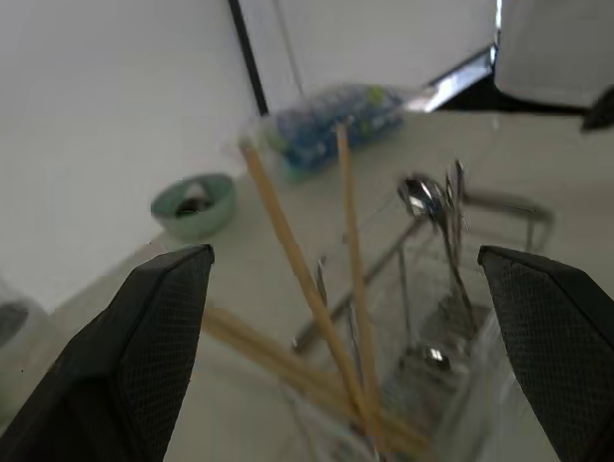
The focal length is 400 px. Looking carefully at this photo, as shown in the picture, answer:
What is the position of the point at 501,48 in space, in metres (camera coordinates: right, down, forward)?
(0.437, -0.410, 0.877)

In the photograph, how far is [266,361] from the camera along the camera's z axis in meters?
0.200

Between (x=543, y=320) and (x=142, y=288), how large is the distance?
0.251 feet

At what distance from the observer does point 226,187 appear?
632mm

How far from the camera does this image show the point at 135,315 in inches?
2.55

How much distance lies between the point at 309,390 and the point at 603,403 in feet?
0.535

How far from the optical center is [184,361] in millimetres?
80

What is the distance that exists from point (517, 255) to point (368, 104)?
65.5cm

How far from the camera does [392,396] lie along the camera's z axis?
0.308 m

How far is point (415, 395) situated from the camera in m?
0.304

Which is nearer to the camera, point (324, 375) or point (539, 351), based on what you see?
point (539, 351)

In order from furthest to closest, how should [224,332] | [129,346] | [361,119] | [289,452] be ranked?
[361,119], [289,452], [224,332], [129,346]

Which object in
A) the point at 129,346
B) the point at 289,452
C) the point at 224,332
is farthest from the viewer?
the point at 289,452

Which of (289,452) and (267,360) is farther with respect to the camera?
(289,452)

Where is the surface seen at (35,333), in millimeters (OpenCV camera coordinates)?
(-287, 109, 418)

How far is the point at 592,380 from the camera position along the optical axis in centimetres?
6.3

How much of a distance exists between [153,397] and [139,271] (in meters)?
0.024

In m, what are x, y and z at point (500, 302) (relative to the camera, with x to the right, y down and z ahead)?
(0.047, 0.017, 0.095)

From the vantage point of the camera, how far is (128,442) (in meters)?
0.063

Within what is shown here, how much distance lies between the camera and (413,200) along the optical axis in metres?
0.284

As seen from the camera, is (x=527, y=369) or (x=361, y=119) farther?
(x=361, y=119)

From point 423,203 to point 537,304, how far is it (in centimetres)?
21.3

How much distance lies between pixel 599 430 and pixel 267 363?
15.8 cm
